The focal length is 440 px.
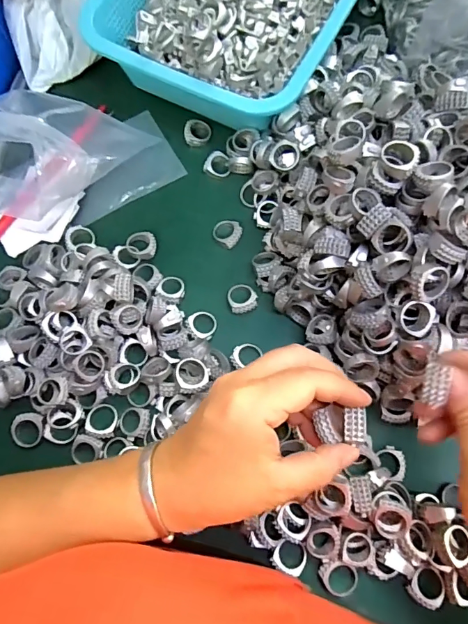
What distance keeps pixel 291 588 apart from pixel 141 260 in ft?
0.864

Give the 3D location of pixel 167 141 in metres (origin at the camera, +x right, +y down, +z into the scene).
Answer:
(-0.061, -0.156, 0.400)

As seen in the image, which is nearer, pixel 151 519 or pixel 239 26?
pixel 151 519

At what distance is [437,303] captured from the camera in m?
0.291

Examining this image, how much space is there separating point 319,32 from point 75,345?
31.2 centimetres

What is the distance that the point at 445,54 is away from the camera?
38.3 centimetres

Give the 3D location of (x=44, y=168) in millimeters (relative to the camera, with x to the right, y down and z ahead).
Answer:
(-137, -103, 317)

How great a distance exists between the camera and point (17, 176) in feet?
1.265

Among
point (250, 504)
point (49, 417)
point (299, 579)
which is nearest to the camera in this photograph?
point (250, 504)

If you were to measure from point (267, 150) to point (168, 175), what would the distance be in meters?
0.096

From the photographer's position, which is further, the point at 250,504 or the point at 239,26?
the point at 239,26

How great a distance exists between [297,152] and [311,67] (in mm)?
63

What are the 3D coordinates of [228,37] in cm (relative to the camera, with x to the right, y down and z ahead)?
(-0.5, -21.6, 34.2)

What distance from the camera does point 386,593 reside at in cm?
29.4

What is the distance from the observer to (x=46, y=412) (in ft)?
1.093

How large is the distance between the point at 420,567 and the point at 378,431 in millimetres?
91

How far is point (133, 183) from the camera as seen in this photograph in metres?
0.391

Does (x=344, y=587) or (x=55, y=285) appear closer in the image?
(x=344, y=587)

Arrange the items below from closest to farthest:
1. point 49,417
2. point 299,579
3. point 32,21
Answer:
point 299,579
point 49,417
point 32,21

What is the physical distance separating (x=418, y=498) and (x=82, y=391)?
10.05 inches

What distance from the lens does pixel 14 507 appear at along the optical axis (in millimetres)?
239

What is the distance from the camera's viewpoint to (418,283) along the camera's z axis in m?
0.264

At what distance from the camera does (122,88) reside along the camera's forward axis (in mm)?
418
